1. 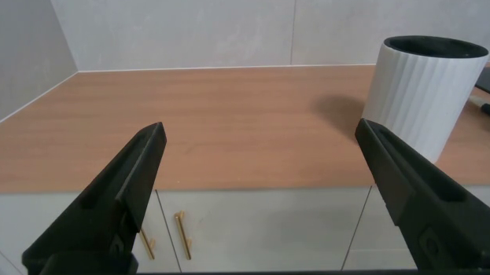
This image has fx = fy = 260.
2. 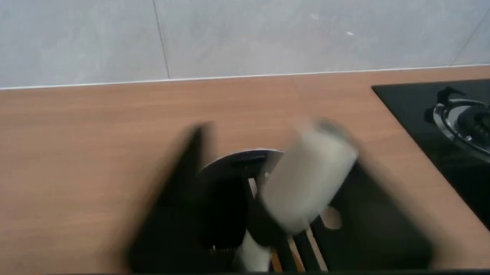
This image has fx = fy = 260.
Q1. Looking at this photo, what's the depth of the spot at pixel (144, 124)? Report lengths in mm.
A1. 522 mm

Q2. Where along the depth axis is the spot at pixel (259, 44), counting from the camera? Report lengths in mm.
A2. 651 mm

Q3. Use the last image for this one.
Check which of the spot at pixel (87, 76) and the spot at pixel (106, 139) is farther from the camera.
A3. the spot at pixel (87, 76)

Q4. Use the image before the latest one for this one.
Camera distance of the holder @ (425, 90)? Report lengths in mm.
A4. 399 mm

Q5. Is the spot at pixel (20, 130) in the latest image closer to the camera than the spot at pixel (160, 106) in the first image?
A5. yes

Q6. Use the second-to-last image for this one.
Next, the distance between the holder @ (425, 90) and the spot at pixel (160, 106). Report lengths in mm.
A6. 584 mm

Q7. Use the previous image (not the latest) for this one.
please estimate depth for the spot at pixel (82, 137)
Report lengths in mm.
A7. 564 mm

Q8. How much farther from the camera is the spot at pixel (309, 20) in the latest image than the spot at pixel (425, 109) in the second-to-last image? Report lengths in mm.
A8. 216 mm

